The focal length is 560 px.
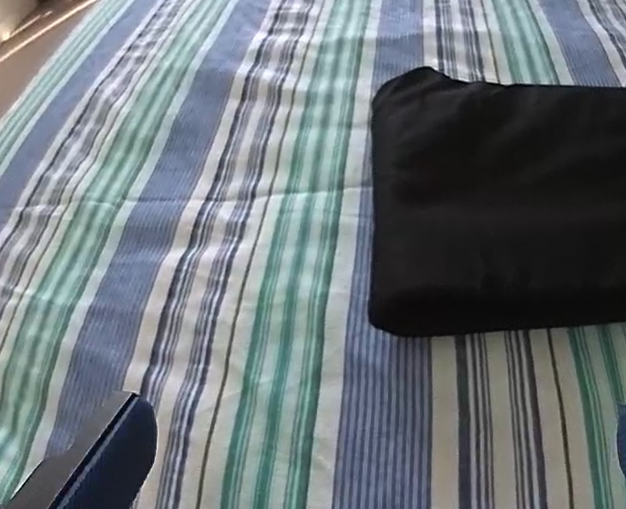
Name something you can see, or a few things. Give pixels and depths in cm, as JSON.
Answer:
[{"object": "striped bedsheet", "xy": [245, 201], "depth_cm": 47.6}]

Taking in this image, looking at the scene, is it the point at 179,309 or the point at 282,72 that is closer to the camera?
the point at 179,309

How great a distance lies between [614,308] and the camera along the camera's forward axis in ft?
1.032

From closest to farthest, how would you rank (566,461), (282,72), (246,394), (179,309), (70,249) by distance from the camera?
(566,461) < (246,394) < (179,309) < (70,249) < (282,72)

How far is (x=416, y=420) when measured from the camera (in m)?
0.308

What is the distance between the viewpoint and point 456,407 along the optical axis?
309 mm

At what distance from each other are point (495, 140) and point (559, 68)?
20.0 cm

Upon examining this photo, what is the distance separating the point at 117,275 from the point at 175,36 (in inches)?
15.79

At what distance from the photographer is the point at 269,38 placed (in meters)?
0.638

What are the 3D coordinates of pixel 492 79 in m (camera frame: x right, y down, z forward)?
(0.178, -0.176, 0.525)

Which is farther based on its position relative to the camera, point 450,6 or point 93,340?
point 450,6

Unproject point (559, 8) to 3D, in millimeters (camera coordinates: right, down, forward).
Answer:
(301, -309, 607)

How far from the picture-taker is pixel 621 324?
0.321m

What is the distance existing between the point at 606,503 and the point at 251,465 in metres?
0.201

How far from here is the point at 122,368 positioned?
1.235ft

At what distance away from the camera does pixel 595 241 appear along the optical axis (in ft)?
1.051

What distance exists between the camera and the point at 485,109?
421 mm

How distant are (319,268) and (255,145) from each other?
0.565 ft
